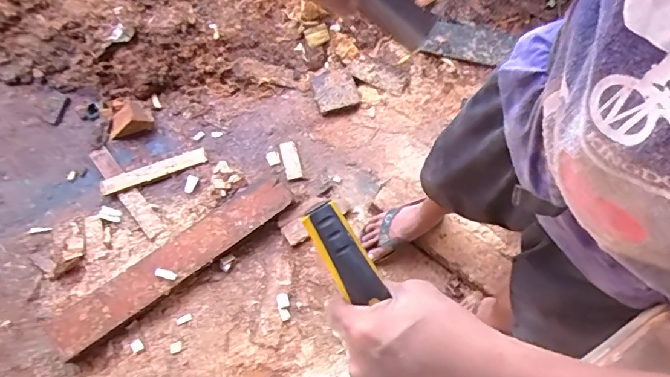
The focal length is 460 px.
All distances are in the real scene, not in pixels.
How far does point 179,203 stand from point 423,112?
773mm

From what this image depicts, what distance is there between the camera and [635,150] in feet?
0.869

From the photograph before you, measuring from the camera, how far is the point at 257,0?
1.382 metres

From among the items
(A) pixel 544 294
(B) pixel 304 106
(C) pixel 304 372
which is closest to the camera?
(A) pixel 544 294

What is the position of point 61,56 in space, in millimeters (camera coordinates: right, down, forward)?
(-848, -409, 1410)

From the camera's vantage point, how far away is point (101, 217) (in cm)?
127.2

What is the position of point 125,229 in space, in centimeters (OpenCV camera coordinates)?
(-58.2, 11.5, 126.5)

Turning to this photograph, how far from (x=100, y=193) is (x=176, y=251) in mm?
322

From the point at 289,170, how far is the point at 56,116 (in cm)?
75.7

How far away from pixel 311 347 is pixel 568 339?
2.236 ft

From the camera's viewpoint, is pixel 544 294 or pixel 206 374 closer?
pixel 544 294

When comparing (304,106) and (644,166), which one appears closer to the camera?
(644,166)

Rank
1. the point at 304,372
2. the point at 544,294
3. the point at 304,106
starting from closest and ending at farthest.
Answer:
the point at 544,294, the point at 304,372, the point at 304,106

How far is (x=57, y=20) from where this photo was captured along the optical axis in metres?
1.384

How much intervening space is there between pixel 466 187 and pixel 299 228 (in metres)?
0.666

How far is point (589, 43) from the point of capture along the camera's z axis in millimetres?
324

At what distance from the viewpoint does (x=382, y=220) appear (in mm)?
1209

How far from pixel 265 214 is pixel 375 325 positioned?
96.4 centimetres

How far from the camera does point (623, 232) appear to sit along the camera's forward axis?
1.043ft

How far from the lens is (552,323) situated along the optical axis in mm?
621

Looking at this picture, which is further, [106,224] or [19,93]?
[19,93]

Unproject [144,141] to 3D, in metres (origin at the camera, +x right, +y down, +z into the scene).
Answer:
(-0.579, -0.142, 1.381)

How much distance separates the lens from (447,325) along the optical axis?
0.283 metres
